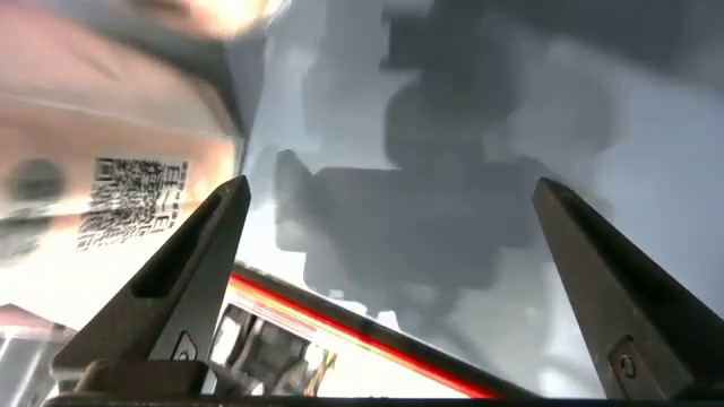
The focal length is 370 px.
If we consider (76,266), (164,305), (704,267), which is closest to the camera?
(164,305)

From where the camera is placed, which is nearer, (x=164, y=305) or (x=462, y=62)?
(x=164, y=305)

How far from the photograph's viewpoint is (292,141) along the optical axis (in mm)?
158

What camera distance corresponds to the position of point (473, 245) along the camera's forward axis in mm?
151

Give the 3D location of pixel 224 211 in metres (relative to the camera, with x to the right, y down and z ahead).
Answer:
(-0.038, 0.003, 0.105)

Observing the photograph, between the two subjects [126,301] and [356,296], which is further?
[356,296]

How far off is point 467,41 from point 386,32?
1.29 inches

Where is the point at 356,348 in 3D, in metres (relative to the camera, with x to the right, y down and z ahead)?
(-0.001, 0.064, 0.162)

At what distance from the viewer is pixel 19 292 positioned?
8.7cm

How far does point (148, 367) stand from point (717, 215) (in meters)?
0.188

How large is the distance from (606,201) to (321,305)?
0.404 feet

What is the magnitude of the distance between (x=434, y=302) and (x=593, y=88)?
0.104 metres

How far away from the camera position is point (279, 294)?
0.543ft

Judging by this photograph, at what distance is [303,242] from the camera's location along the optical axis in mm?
160

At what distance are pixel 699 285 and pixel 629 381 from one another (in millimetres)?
97

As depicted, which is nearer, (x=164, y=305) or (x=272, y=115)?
(x=164, y=305)

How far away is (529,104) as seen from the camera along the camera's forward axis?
0.474 feet

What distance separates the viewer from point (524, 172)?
14.6cm

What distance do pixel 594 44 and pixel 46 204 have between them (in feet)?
0.593

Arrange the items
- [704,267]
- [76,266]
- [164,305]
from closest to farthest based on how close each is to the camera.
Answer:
[164,305] < [76,266] < [704,267]

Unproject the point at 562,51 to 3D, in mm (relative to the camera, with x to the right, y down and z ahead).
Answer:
(78, -58, 142)

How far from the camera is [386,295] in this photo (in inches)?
6.17

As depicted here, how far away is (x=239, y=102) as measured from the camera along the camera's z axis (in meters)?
0.160
